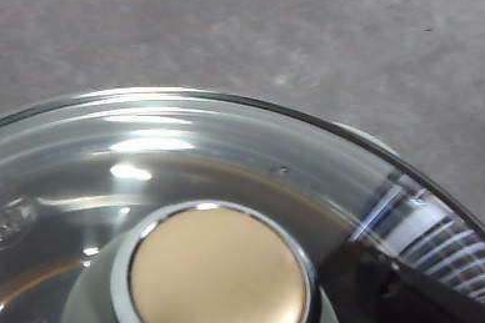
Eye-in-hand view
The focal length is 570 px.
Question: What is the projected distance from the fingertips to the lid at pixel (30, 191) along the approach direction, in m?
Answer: 0.086 metres

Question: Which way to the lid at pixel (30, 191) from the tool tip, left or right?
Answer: left

